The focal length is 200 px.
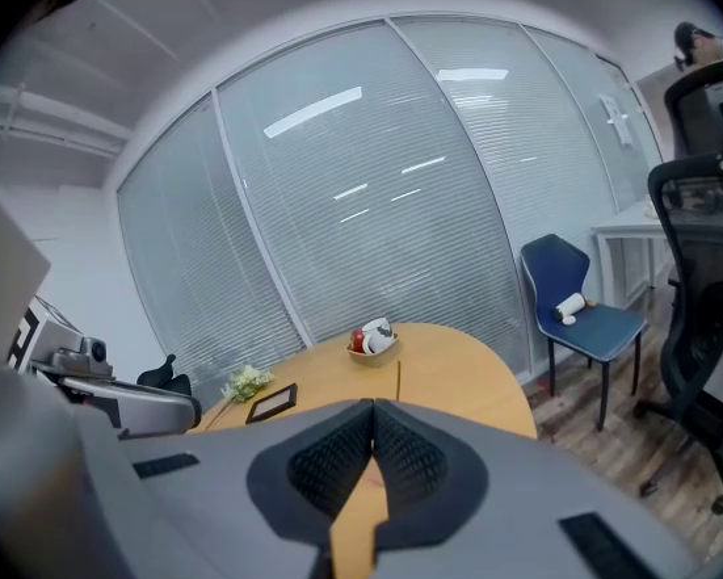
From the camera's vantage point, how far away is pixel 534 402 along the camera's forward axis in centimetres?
75.4

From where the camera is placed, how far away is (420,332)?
1.943 ft

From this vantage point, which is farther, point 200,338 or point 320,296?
point 200,338

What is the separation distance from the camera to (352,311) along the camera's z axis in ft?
2.97

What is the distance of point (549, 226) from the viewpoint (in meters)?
0.76

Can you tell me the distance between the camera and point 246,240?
35.14 inches

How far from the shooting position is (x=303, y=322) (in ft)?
3.04

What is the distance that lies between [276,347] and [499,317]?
115.4cm

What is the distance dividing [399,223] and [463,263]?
34.4cm

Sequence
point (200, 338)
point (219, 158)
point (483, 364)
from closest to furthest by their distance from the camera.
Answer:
point (483, 364), point (219, 158), point (200, 338)

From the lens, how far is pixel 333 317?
3.001 feet

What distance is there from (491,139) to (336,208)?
82.9cm

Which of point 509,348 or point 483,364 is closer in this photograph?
point 483,364

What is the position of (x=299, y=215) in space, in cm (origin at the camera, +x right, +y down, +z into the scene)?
(-27.8, -33.2, 85.7)

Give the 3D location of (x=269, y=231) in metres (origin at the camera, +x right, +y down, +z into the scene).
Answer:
(-0.429, -0.272, 0.875)

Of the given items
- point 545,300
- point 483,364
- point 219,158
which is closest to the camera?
point 483,364

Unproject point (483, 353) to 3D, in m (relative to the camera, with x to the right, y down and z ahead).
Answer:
(0.257, 0.134, 0.361)

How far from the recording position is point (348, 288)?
890mm

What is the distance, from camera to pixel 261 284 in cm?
91.8

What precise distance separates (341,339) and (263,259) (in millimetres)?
532

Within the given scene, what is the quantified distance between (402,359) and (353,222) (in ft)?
2.00

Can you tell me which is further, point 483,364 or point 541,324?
point 541,324

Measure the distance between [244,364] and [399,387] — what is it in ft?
3.24
